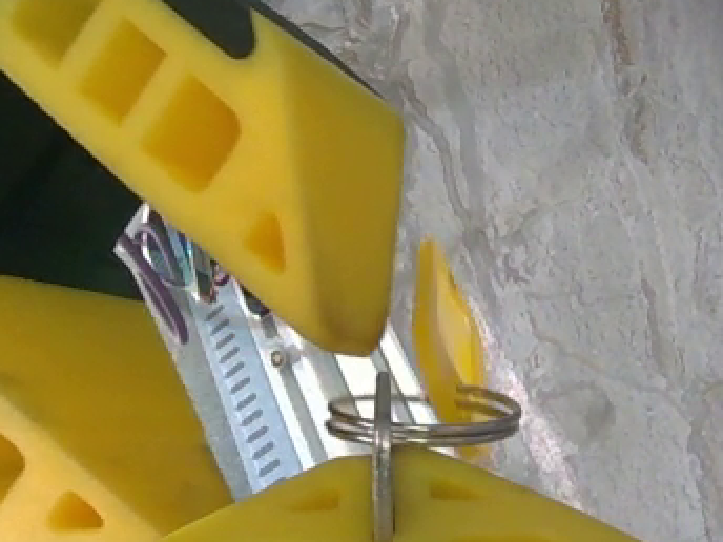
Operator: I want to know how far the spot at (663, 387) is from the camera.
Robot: 383mm
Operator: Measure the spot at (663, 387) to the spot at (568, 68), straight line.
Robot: 173mm
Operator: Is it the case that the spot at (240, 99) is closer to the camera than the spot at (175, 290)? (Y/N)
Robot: Y
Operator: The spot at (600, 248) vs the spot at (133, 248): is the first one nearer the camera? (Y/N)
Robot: Y
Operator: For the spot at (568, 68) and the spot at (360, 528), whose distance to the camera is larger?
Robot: the spot at (568, 68)
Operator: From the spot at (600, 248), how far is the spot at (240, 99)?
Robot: 345mm
